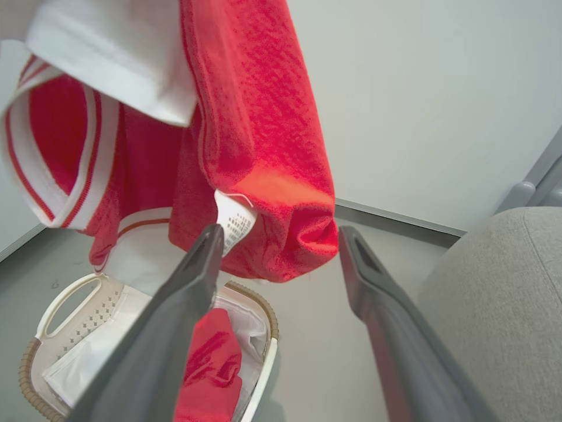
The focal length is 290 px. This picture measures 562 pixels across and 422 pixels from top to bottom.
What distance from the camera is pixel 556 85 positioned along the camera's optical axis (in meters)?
0.48

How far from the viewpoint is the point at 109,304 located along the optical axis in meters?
0.46

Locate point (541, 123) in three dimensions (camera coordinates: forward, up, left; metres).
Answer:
(0.515, 0.158, -0.469)

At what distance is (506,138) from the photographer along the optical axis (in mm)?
548

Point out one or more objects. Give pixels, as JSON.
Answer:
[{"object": "hanging garment", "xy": [259, 116]}, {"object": "basket", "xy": [71, 305]}]

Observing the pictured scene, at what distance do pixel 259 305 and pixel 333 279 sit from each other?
0.888ft

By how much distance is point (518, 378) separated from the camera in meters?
0.24

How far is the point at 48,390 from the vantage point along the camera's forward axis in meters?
0.34

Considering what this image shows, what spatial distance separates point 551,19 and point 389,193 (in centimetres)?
39.9

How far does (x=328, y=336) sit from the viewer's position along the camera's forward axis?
0.55 m

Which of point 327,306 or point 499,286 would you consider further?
point 327,306

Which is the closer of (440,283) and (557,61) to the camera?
(440,283)

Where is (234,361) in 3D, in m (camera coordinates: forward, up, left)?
(0.374, -0.198, 0.061)

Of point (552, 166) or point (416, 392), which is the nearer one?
point (416, 392)

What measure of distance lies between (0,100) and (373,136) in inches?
27.54

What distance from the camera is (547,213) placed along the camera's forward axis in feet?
1.13

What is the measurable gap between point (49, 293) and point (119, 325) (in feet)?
0.77

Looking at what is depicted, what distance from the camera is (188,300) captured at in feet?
0.26
